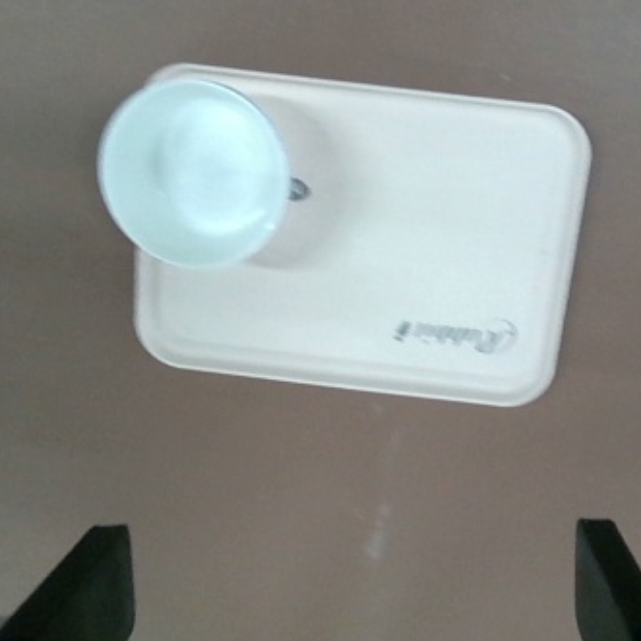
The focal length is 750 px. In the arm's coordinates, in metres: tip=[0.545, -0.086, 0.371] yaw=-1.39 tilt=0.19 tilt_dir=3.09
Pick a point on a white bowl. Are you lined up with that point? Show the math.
White bowl: at (194, 175)
Spot straight below the gripper: (412, 196)
Offset right in the picture ≈ -0.148 m
Offset up in the picture ≈ 0.021 m
Picture right, in the arm's axes = (cos(yaw), sin(yaw)) = (cos(-1.39), sin(-1.39)) = (0.180, -0.984)
Picture up, in the arm's axes = (-sin(yaw), cos(yaw)) = (0.984, 0.180)
Move = offset right × picture right + offset up × picture up = -0.148 × (0.180, -0.984) + 0.021 × (0.984, 0.180) = (-0.006, 0.149) m
Target = tip + move = (0.545, -0.086) + (-0.006, 0.149) = (0.539, 0.063) m
Distance to move = √((-0.006)² + 0.149²) = 0.149 m
Lined up (within 0.02 m)? 0.149 ≥ 0.02, so no
